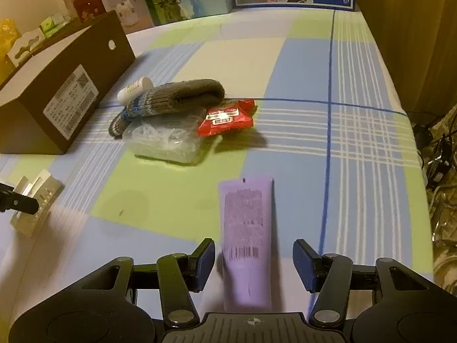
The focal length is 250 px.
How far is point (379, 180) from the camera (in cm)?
19.3
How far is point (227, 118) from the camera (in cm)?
21.7
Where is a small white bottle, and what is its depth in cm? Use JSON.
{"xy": [129, 93], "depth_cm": 27.0}
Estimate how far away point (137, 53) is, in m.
0.42
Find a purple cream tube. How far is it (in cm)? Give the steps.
Location: (246, 198)
Opposite edges: (221, 244), (270, 244)
Apparent span = 270 - 221 = 49 px
True span ≈ 2.9 cm
Distance = focal length × true span / apparent span = 250 × 2.9 / 49 = 14.8 cm
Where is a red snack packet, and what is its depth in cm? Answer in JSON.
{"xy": [225, 117], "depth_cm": 21.7}
